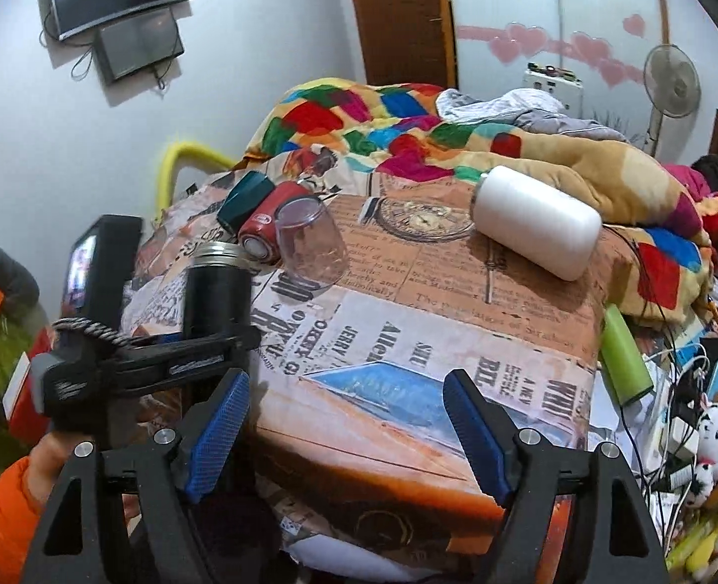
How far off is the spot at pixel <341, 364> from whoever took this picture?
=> Approximately 27 centimeters.
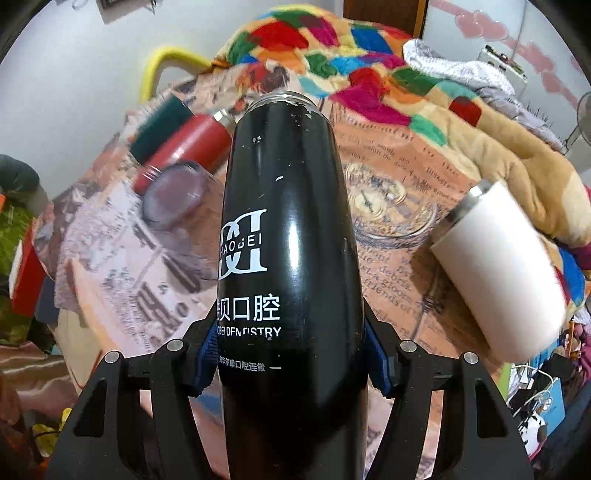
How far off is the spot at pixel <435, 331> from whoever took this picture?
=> Approximately 16 centimeters.
